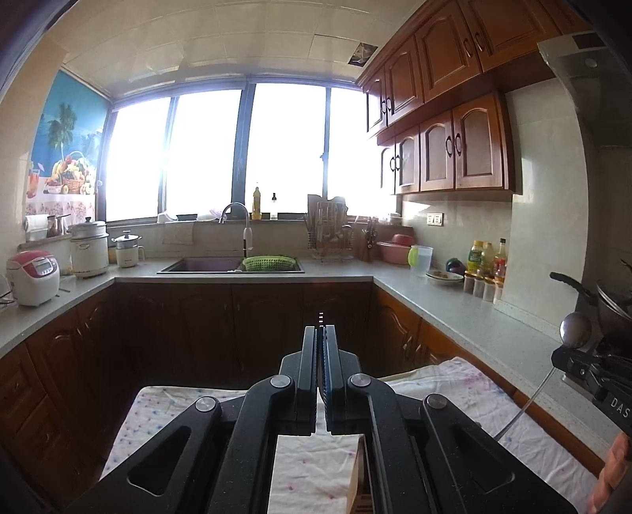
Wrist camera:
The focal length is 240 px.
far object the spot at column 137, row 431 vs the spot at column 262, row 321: the spot at column 262, row 321
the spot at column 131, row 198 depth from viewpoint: 153.7 cm
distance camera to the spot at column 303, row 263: 147.0 cm
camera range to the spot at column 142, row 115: 134.5 cm
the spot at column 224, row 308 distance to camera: 110.8 cm
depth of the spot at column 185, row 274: 110.1 cm
